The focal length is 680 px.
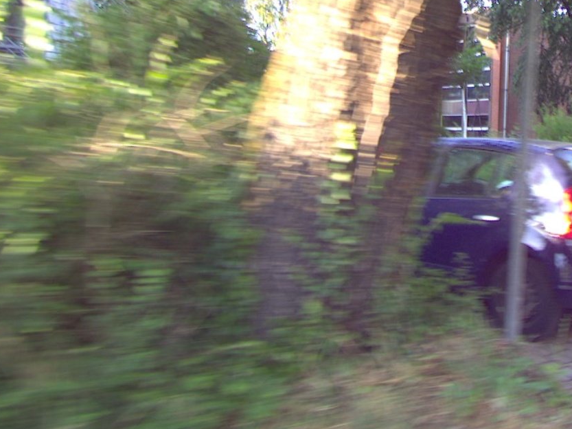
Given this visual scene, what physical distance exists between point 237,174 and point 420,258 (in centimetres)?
282

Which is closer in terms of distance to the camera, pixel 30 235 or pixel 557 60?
pixel 30 235

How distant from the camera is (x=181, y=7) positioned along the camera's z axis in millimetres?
6509

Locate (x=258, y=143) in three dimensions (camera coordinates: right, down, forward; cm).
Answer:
(-12, -33, 336)

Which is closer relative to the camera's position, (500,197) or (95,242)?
(95,242)

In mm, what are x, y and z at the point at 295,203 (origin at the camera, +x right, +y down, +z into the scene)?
(50, -48, 3152)

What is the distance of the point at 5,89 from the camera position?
3.85 m

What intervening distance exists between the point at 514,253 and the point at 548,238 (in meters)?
0.48

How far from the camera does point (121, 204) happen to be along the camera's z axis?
3.68m

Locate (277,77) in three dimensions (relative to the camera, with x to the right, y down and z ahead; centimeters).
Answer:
(-4, -64, 332)

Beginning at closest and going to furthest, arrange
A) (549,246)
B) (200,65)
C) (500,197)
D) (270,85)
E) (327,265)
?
(270,85), (200,65), (549,246), (500,197), (327,265)

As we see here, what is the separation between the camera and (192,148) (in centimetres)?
428

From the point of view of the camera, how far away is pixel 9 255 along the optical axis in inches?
113

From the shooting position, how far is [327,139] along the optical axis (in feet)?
10.3

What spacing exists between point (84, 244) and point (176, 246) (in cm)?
47

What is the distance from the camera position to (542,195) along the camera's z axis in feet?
16.0

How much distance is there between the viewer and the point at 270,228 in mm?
3212

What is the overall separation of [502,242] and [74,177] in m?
3.18

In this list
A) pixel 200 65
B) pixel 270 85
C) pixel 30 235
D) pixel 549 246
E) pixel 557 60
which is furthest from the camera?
pixel 557 60

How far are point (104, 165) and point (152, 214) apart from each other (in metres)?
0.33

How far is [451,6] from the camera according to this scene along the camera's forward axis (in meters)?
3.11

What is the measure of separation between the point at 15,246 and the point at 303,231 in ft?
3.85
